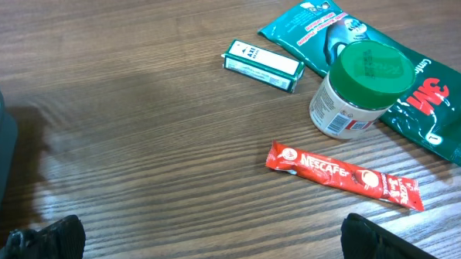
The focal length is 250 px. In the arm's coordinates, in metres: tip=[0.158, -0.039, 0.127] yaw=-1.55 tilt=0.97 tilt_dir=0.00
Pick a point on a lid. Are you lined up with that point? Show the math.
Lid: at (372, 76)
Spot straight below the gripper: (209, 257)
Gap right in the picture ≈ 0.138 m
Gap up in the picture ≈ 0.136 m
Picture right, in the arm's axes = (cos(yaw), sin(yaw)) = (cos(-1.55), sin(-1.55)) = (0.021, -1.000)
Picture up, in the arm's axes = (-sin(yaw), cos(yaw)) = (1.000, 0.021)
Move = gap right * picture right + gap up * picture up = 0.138 * (0.021, -1.000) + 0.136 * (1.000, 0.021) = (0.139, -0.135) m
Goal = tip + move = (0.158, -0.039) + (0.139, -0.135) = (0.297, -0.174) m
Distance to move = sqrt(0.139^2 + (-0.135)^2) = 0.194 m
Lined up (within 0.02 m)? 0.194 >= 0.02, so no
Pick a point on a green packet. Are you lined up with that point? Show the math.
Green packet: at (315, 29)
Spot straight below the gripper: (209, 257)
Gap right in the picture ≈ 0.143 m
Gap up in the picture ≈ 0.286 m
Picture right, in the arm's axes = (cos(yaw), sin(yaw)) = (cos(-1.55), sin(-1.55)) = (0.021, -1.000)
Picture up, in the arm's axes = (-sin(yaw), cos(yaw)) = (1.000, 0.021)
Move = gap right * picture right + gap up * picture up = 0.143 * (0.021, -1.000) + 0.286 * (1.000, 0.021) = (0.289, -0.137) m
Goal = tip + move = (0.158, -0.039) + (0.289, -0.137) = (0.447, -0.176) m
Distance to move = sqrt(0.289^2 + (-0.137)^2) = 0.320 m
Lined up (within 0.02 m)? 0.320 >= 0.02, so no
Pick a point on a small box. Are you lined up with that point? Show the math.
Small box: at (252, 61)
Spot straight below the gripper: (209, 257)
Gap right in the picture ≈ 0.047 m
Gap up in the picture ≈ 0.212 m
Picture right, in the arm's axes = (cos(yaw), sin(yaw)) = (cos(-1.55), sin(-1.55)) = (0.021, -1.000)
Picture up, in the arm's axes = (-sin(yaw), cos(yaw)) = (1.000, 0.021)
Move = gap right * picture right + gap up * picture up = 0.047 * (0.021, -1.000) + 0.212 * (1.000, 0.021) = (0.213, -0.043) m
Goal = tip + move = (0.158, -0.039) + (0.213, -0.043) = (0.371, -0.082) m
Distance to move = sqrt(0.213^2 + (-0.043)^2) = 0.217 m
Lined up (within 0.02 m)? 0.217 >= 0.02, so no
